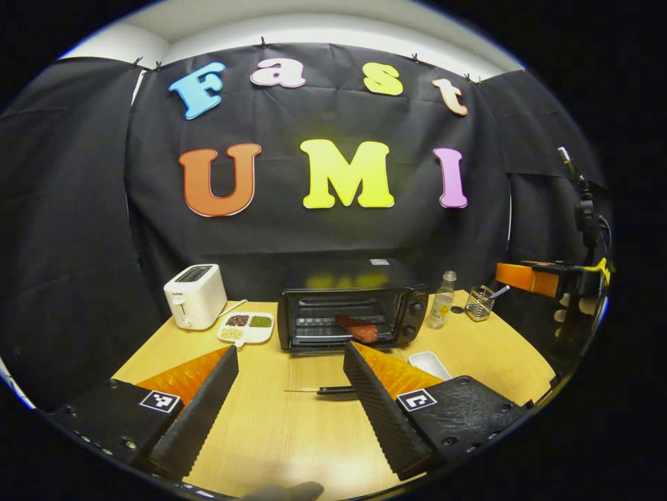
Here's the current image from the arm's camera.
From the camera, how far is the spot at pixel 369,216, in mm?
764 millimeters.
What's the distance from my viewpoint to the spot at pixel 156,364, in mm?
320 millimeters.
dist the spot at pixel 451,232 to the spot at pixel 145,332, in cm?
132.5 centimeters.
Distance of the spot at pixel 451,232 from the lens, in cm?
81.5 centimeters.
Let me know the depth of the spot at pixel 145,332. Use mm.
588 millimeters.
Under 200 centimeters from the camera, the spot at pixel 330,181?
Yep.
